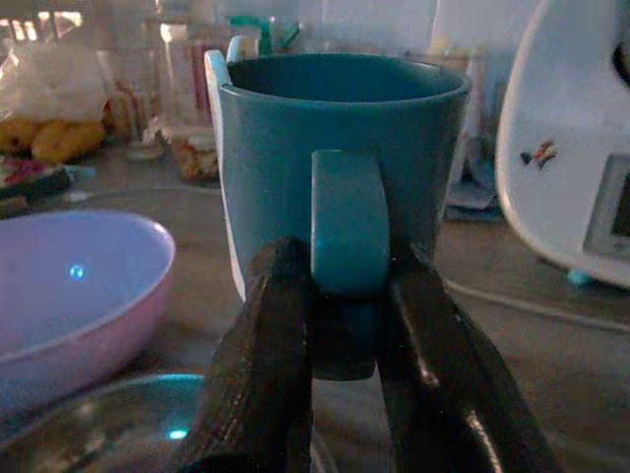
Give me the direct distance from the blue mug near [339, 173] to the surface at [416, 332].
0.038 m

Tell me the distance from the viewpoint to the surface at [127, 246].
0.259 m

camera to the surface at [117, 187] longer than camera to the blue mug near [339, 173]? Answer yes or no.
yes

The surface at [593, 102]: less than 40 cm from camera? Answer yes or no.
yes

